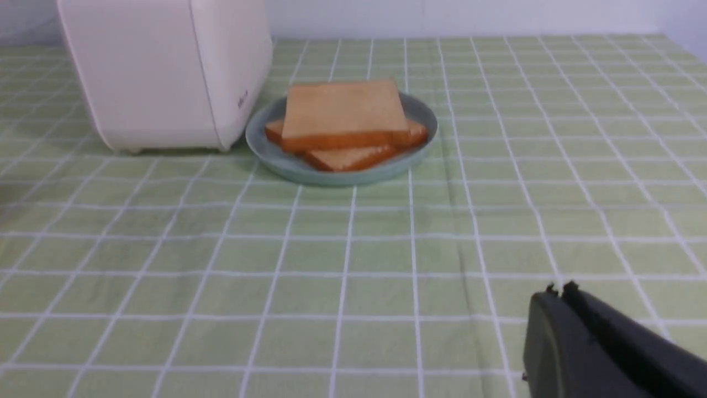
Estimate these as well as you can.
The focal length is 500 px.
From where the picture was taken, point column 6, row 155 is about 51.0 centimetres away.
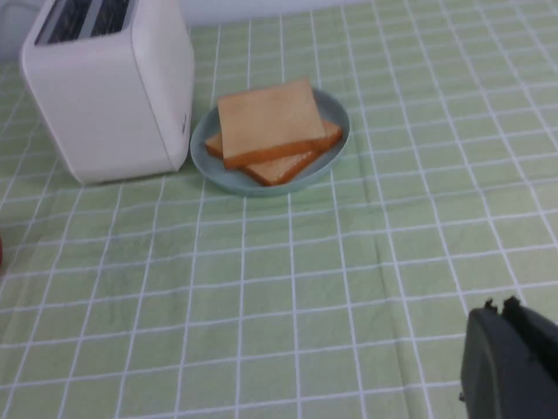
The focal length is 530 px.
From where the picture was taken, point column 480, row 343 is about 9.3 centimetres away.
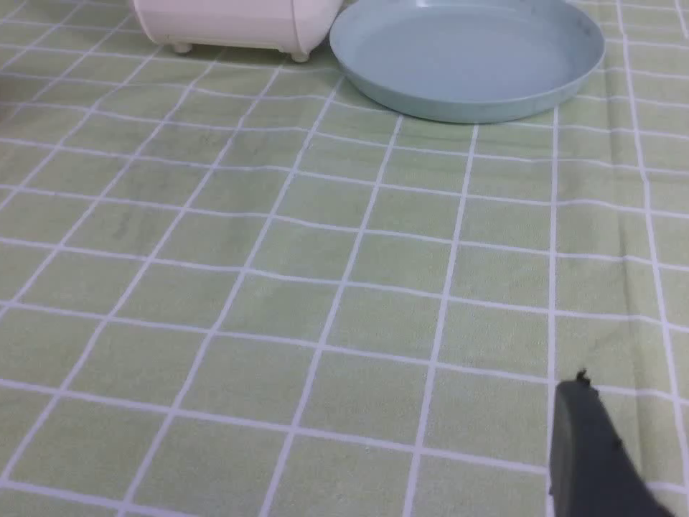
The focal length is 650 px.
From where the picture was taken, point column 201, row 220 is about 34.8 centimetres away.
